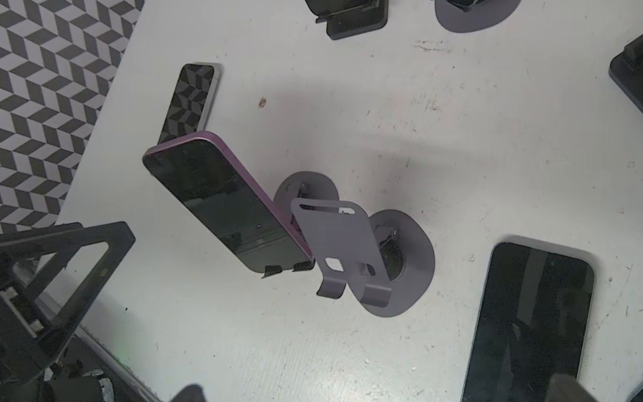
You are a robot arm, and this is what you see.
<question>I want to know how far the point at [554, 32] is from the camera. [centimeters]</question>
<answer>About 30.2 cm.</answer>
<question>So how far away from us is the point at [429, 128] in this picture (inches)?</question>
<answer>About 13.5 in.</answer>
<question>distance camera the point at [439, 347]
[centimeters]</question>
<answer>About 30.5 cm.</answer>
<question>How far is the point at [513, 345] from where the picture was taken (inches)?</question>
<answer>About 10.7 in.</answer>
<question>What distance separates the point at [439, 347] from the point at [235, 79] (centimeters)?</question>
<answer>About 36.7 cm.</answer>
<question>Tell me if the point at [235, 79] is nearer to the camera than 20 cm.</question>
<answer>No.</answer>
